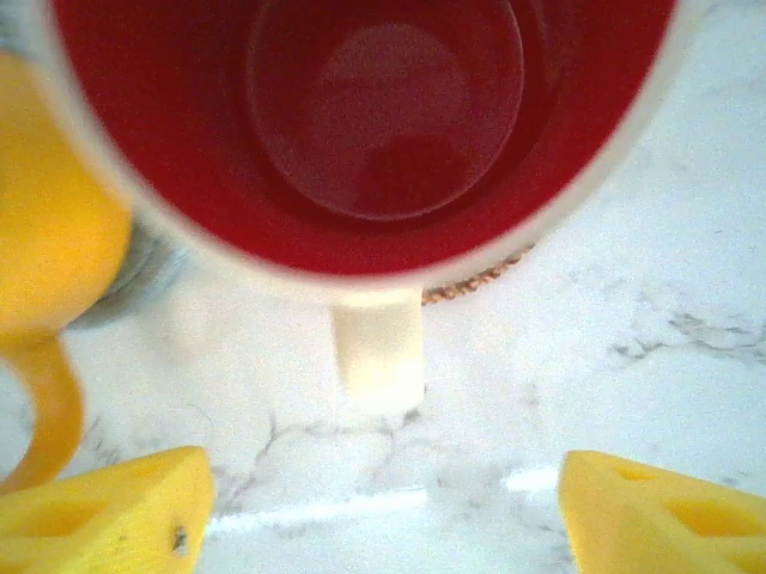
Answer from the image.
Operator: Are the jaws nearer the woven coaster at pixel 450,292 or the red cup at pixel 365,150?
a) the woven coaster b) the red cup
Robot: a) the woven coaster
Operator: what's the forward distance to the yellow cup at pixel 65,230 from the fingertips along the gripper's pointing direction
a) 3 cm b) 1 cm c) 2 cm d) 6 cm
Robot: a) 3 cm
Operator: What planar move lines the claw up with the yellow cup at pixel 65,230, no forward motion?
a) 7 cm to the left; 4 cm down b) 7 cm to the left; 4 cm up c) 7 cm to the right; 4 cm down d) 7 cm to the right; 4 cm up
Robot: b) 7 cm to the left; 4 cm up
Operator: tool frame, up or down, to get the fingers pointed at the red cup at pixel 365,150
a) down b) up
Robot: b) up
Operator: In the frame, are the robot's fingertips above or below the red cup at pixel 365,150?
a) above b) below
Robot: b) below
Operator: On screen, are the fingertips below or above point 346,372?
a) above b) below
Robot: b) below
